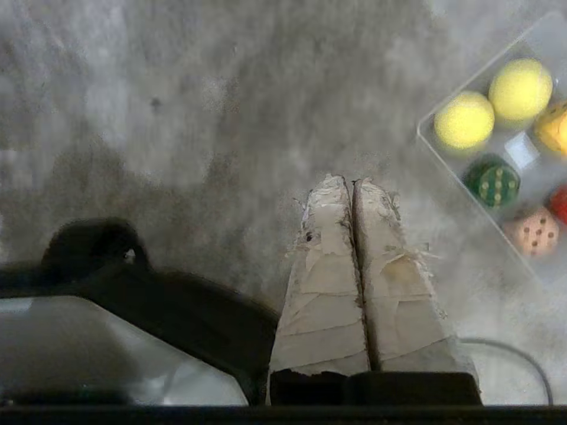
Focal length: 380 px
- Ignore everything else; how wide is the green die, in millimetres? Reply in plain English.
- The real-world width of the green die is close to 63 millimetres.
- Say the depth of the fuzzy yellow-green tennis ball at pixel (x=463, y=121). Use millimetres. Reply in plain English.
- The z-distance from the camera to the fuzzy yellow-green tennis ball at pixel (x=463, y=121) is 419 millimetres.
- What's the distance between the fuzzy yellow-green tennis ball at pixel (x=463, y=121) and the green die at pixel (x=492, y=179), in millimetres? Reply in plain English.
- distance from the fuzzy yellow-green tennis ball at pixel (x=463, y=121) to the green die at pixel (x=492, y=179) is roughly 78 millimetres
